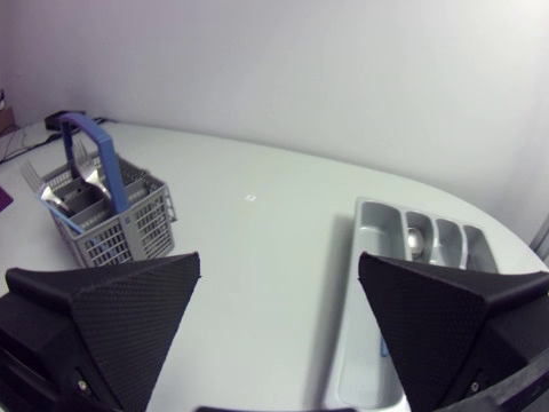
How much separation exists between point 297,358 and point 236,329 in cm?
8.4

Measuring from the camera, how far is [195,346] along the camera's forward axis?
0.881 feet

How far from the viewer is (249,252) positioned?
0.407 meters

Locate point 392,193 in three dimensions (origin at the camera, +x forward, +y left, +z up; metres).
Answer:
(0.587, -0.287, 0.027)

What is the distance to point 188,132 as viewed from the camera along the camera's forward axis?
2.649 feet

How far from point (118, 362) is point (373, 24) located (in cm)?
70.3

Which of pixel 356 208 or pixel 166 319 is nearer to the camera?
pixel 166 319

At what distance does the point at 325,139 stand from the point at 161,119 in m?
0.560

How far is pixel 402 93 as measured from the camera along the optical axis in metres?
0.562

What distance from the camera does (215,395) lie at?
221 mm

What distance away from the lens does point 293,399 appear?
0.224 metres

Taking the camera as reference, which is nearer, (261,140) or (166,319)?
(166,319)

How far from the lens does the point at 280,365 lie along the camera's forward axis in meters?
0.259

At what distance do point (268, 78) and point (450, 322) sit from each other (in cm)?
70.5

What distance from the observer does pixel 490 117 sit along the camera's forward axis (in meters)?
0.500

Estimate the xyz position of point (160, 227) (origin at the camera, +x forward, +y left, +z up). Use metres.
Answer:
(0.344, 0.161, -0.031)

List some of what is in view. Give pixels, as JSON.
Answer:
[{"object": "basket", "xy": [110, 218]}, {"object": "organizer", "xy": [413, 247]}]

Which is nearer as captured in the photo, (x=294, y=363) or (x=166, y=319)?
(x=166, y=319)
